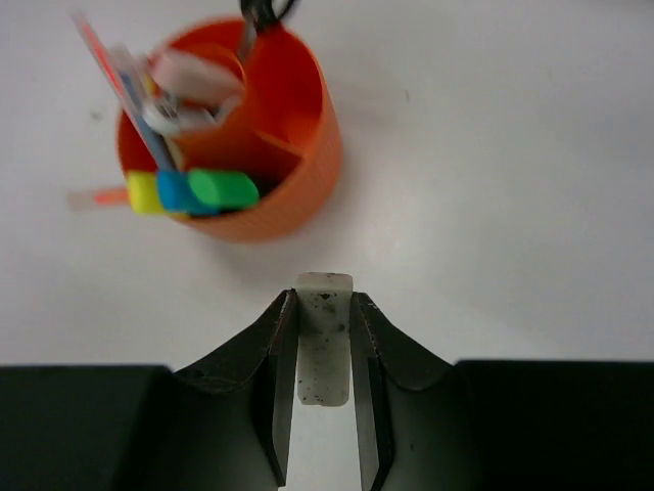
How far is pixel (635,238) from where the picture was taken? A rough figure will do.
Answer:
28 cm
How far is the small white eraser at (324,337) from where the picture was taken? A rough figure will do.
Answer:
14 cm
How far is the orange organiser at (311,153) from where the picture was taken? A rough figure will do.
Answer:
25 cm
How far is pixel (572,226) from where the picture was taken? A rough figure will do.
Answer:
29 cm
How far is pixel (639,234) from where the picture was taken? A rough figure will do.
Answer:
28 cm
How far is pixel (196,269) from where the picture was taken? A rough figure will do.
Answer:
34 cm
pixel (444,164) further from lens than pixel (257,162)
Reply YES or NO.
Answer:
YES
